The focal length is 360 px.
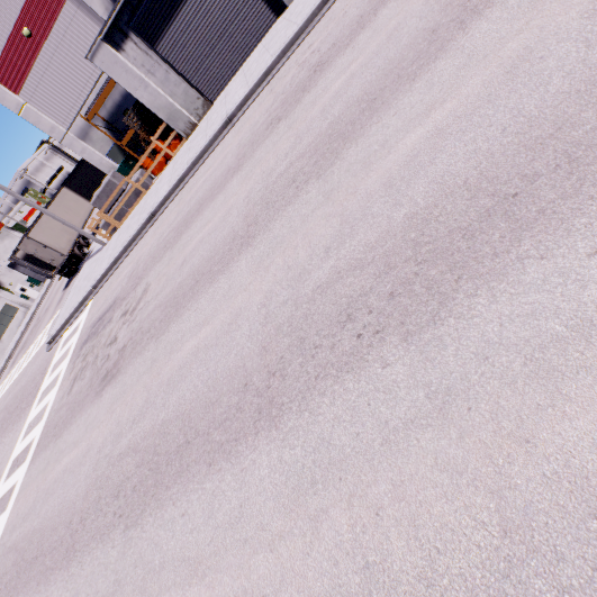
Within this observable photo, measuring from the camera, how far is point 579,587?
1.97 meters

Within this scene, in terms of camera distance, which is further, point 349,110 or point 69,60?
point 69,60

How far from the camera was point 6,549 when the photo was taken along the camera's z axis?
8461 mm

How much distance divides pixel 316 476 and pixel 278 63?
1292 centimetres

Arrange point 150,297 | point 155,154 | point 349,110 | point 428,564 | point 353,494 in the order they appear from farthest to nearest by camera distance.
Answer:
point 155,154 > point 150,297 > point 349,110 > point 353,494 > point 428,564

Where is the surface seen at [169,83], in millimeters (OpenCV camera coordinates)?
(-5779, -9555, 15578)

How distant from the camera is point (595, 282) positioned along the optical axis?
2.57 meters

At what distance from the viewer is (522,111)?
3732 millimetres

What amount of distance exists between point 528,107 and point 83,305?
18350mm

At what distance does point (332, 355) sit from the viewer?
157 inches

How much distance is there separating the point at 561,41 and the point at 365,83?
11.3ft

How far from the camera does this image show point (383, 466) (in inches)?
118

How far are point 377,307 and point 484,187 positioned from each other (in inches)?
62.2

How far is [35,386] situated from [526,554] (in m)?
19.5

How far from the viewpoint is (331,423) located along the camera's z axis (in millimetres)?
3566

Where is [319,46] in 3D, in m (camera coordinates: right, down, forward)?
(0.57, -6.94, 9.80)

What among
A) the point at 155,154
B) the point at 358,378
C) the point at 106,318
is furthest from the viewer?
the point at 155,154

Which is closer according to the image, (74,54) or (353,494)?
(353,494)

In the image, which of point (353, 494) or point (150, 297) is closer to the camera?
point (353, 494)

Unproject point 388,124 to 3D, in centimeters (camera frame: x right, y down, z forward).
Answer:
(134, -263, 542)

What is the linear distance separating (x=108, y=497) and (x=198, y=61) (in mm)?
16808

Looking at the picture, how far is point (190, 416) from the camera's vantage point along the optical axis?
5444mm

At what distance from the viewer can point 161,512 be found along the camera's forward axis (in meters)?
4.82
